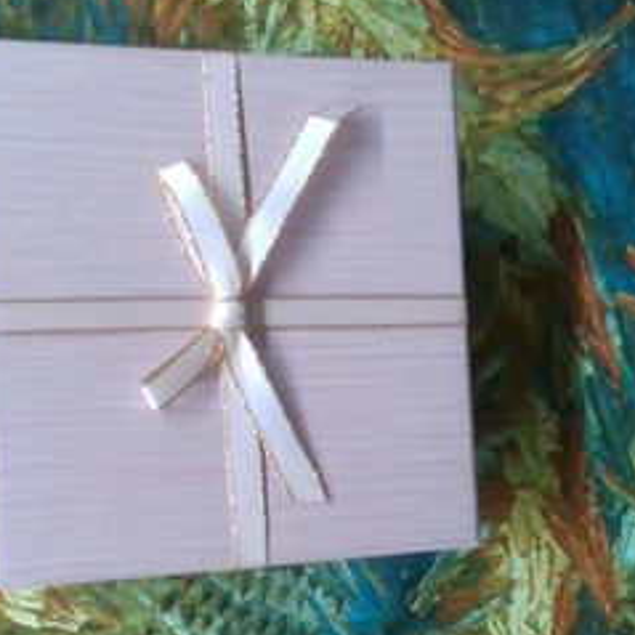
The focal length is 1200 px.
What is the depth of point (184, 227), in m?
0.339
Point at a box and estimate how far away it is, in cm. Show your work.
Location: (134, 463)
Opposite edges: (142, 49), (142, 575)
Span in the image = 575 - 49 = 526 px
Actual span ~ 14.8 cm
Depth = focal length * actual span / span in the image = 1200 * 14.8 / 526 = 33.8 cm
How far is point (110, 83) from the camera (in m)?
0.336
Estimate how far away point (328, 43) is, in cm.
42.7
